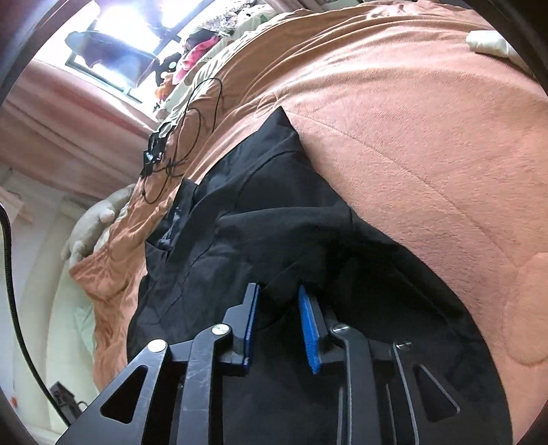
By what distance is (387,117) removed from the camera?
0.131m

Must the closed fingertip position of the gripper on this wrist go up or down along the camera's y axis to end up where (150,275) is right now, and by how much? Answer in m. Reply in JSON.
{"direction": "down", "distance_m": 0.035}

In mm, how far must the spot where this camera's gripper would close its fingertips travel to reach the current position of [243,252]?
34

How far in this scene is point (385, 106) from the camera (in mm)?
134

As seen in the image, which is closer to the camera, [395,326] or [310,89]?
[395,326]

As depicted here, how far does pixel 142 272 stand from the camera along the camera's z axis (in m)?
0.471

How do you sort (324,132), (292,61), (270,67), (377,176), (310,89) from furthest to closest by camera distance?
(270,67)
(292,61)
(310,89)
(324,132)
(377,176)

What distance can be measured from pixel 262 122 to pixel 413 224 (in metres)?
0.264

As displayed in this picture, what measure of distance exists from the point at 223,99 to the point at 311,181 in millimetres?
416

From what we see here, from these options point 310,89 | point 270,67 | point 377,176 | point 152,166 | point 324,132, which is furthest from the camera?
point 152,166

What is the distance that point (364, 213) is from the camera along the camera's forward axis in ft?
0.399

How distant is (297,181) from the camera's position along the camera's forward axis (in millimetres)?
129

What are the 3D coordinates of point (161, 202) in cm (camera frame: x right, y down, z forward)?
(-27.7, -8.1, 44.9)

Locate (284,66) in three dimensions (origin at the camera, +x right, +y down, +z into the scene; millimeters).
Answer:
(14, -321, 305)

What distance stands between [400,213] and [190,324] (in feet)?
0.598

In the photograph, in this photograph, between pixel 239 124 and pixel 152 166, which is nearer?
pixel 239 124

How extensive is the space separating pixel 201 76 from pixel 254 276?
41.66 inches

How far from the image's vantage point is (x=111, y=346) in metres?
0.524

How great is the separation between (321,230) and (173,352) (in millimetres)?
83

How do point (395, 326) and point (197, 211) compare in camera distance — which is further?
point (197, 211)

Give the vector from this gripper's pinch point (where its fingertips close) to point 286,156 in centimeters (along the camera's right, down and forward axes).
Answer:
(0.5, -9.1, 1.0)

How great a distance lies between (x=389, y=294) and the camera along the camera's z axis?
8.7 cm

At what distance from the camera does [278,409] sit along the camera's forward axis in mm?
93

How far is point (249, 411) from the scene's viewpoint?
0.102 metres

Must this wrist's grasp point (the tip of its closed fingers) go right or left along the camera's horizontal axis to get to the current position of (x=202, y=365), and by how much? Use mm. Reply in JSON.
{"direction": "left", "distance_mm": 25}

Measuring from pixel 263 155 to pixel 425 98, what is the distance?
0.468ft

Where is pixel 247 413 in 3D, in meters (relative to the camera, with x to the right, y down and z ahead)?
(-0.020, 0.118, 0.102)
